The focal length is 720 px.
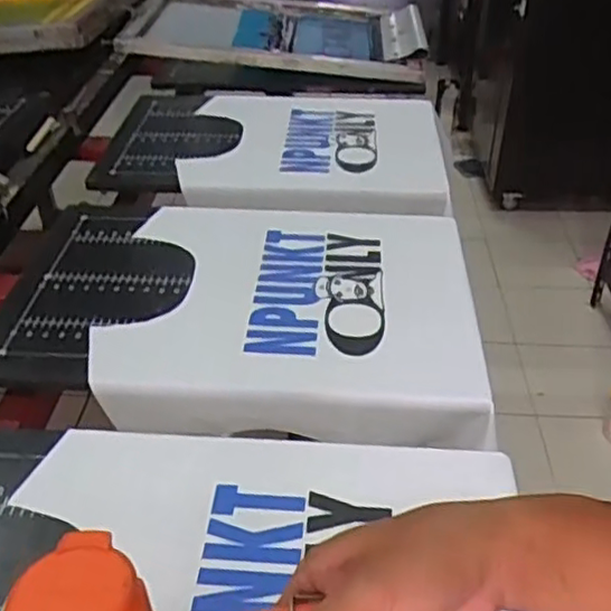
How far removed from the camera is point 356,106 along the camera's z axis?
153.5cm

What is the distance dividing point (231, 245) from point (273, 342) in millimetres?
232

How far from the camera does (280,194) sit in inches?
46.64

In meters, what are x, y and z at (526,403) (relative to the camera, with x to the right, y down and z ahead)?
(0.627, 0.278, 2.048)

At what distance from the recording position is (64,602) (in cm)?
31.6

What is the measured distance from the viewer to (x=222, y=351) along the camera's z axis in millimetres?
834

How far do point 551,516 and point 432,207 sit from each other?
91.1cm

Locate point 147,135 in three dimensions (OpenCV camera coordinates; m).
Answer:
(-0.304, -0.326, 1.377)

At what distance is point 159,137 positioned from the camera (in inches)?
53.55

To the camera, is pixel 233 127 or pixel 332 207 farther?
pixel 233 127

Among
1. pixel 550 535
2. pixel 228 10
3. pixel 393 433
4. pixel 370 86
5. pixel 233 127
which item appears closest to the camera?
pixel 550 535

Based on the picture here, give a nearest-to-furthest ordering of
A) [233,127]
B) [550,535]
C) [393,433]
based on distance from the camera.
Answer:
1. [550,535]
2. [393,433]
3. [233,127]

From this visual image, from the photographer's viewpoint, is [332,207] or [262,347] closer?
[262,347]

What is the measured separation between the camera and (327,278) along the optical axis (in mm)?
978

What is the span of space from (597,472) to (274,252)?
144.5 centimetres

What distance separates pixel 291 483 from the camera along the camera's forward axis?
0.68 m

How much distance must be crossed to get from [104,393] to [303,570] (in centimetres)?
50.1

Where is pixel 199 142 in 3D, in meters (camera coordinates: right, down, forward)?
(-0.199, -0.306, 1.350)

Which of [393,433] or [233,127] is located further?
[233,127]

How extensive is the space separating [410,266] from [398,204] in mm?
224

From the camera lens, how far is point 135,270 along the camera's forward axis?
99.1cm

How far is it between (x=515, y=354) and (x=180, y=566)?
6.226ft

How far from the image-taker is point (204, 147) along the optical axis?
1.34 meters
